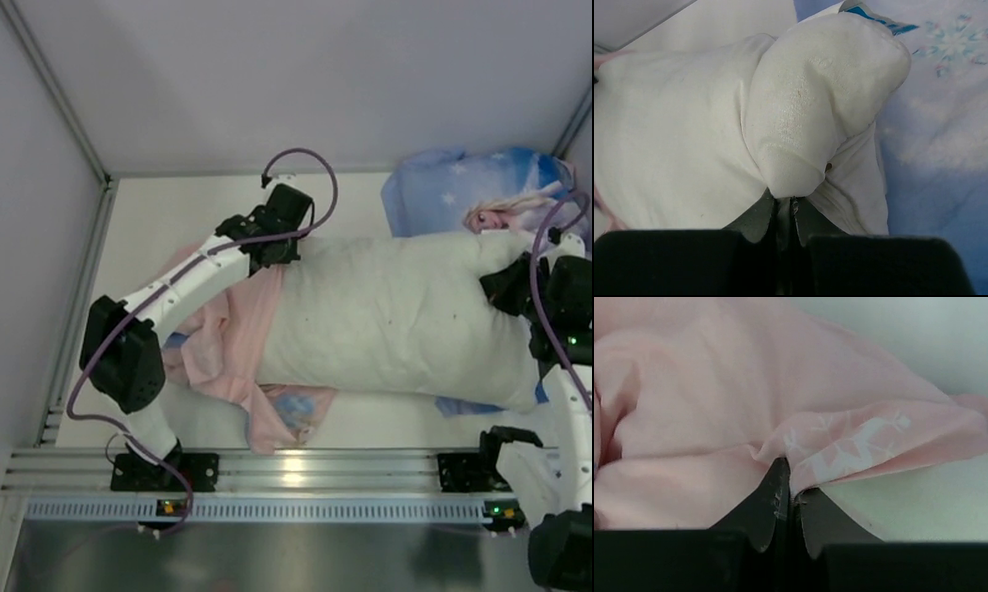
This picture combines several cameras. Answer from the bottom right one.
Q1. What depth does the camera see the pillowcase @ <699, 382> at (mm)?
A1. 236 mm

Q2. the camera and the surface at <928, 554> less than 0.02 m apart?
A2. No

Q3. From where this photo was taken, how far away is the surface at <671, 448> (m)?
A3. 0.237 m

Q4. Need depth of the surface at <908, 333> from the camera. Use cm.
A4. 31.8 cm

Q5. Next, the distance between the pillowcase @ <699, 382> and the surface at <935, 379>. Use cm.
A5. 20.8 cm

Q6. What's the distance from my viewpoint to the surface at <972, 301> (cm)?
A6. 31.5 cm

